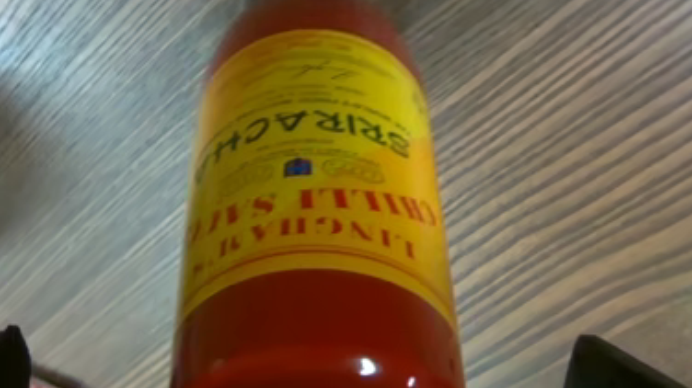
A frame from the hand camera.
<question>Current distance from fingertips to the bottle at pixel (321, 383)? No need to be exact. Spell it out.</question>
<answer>Sixteen millimetres</answer>
